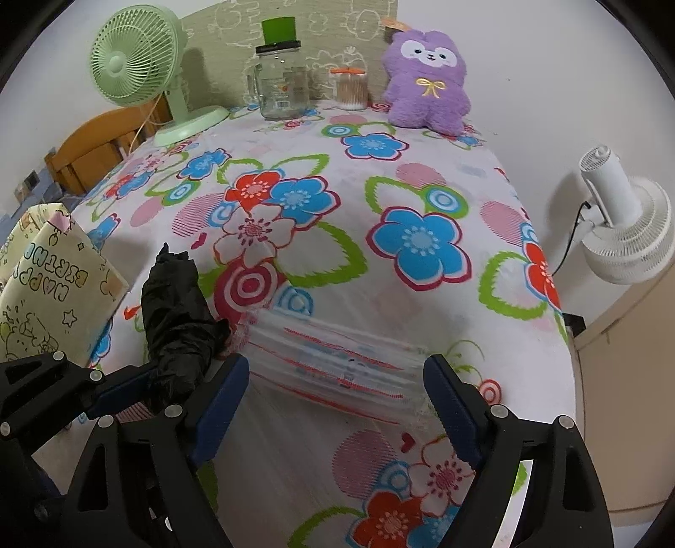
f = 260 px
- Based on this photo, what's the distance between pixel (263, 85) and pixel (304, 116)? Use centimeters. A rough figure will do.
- 9 cm
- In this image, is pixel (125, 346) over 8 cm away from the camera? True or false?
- true
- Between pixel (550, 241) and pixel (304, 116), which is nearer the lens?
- pixel (304, 116)
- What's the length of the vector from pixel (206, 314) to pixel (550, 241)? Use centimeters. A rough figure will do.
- 84 cm
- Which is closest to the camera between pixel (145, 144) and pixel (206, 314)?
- pixel (206, 314)
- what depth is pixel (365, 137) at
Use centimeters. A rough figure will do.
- 30 cm
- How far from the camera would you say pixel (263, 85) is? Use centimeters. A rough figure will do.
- 31 cm
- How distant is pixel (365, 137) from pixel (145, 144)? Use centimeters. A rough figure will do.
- 50 cm
